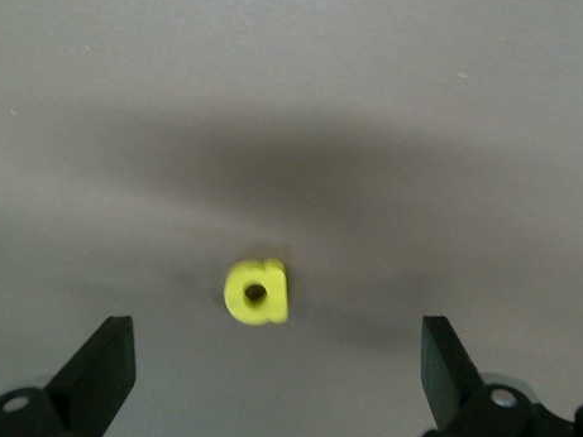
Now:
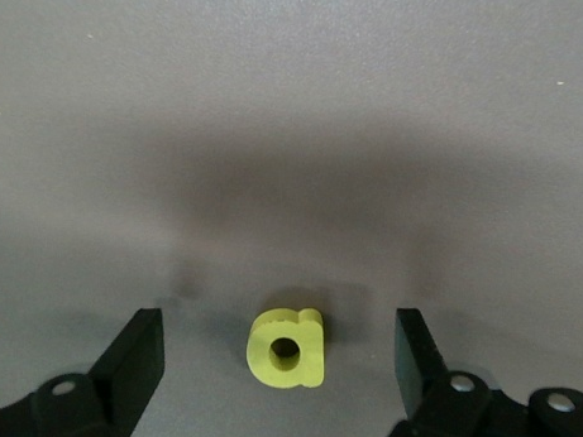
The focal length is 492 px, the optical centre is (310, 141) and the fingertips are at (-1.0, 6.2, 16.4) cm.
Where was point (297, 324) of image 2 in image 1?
[265, 273]
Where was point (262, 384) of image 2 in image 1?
[237, 322]
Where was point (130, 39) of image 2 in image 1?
[121, 50]
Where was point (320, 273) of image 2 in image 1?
[282, 231]
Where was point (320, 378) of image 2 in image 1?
[285, 316]
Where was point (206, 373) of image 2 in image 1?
[189, 313]
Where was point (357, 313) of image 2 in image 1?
[314, 263]
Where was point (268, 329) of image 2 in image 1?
[241, 276]
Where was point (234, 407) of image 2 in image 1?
[215, 341]
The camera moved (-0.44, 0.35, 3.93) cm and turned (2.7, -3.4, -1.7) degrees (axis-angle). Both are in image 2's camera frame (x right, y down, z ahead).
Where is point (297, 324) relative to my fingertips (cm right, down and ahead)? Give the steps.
Match in image 1: (265, 273)
Lens distortion: small
Without the rotation = (265, 273) rotated by (-2.7, 3.4, 1.7) degrees = (290, 297)
Parallax in y = 297 - 324 = -27 px
Pixels from centre = 297 - 141 = 156 px
Depth = (focal length · move down - pixels from centre · move ahead) / parallax = (492 · 0.35 - 156 · 3.93) / (-27) = (172.2 - 613.08) / (-27) = -440.88 / (-27) = 16.3 cm
Right of the camera = (x - centre x) · depth / focal length = (297 - 310) · 16.3 / 492 = -0.4 cm
Down from the camera = (y - centre y) · depth / focal length = (324 - 141) · 16.3 / 492 = 6.1 cm
Offset = (right, down, depth) - fingertips = (-0.4, 6.1, 16.3) - (-1.0, 6.2, 16.4) = (0.6, -0.1, -0.1) cm
If I closed now, would that point be between the fingertips? yes
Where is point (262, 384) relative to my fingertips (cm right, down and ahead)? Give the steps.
Match in image 1: (237, 322)
Lens distortion: small
Without the rotation = (237, 322) rotated by (-2.7, 3.4, 1.7) degrees = (260, 345)
Parallax in y = 345 - 384 = -39 px
Pixels from centre = 345 - 141 = 204 px
Depth = (focal length · move down - pixels from centre · move ahead) / parallax = (492 · 0.35 - 204 · 3.93) / (-39) = (172.2 - 801.72) / (-39) = -629.52 / (-39) = 16.1 cm
Right of the camera = (x - centre x) · depth / focal length = (262 - 310) · 16.1 / 492 = -1.6 cm
Down from the camera = (y - centre y) · depth / focal length = (384 - 141) · 16.1 / 492 = 8.0 cm
Offset = (right, down, depth) - fingertips = (-1.6, 8.0, 16.1) - (-1.0, 6.2, 16.4) = (-0.6, 1.8, -0.3) cm
If I closed now, would that point be between the fingertips? no
